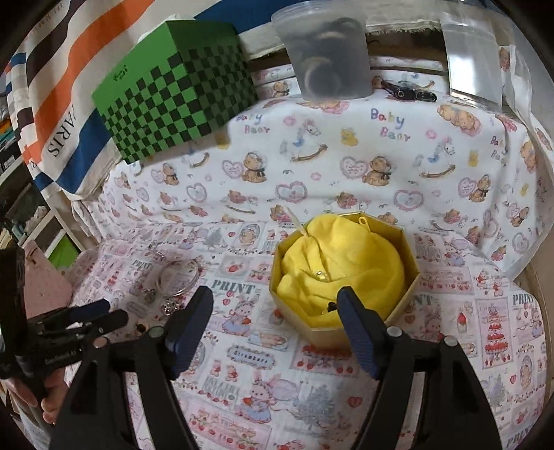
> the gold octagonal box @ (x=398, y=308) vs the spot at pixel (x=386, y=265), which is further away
The spot at pixel (x=386, y=265) is farther.
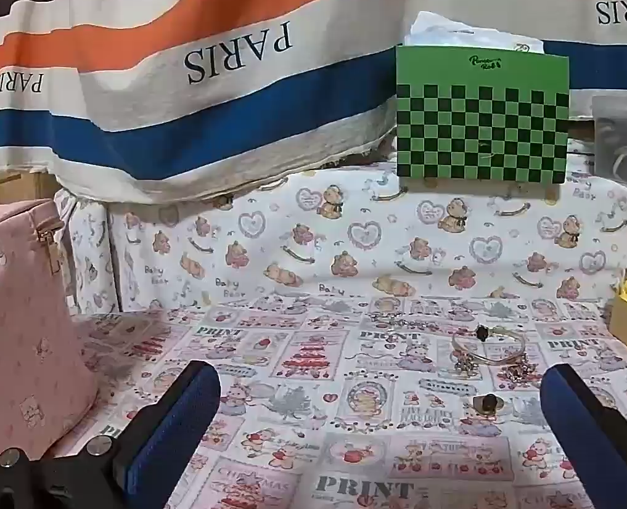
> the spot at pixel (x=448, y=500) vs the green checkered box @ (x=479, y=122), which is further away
The green checkered box @ (x=479, y=122) is farther.
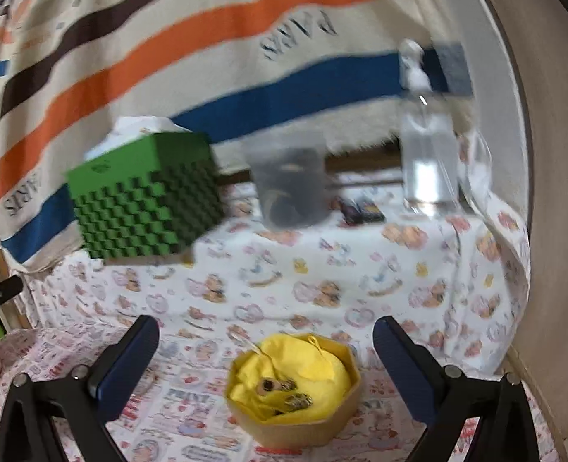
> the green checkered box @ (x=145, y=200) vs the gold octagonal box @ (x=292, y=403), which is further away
The green checkered box is farther.
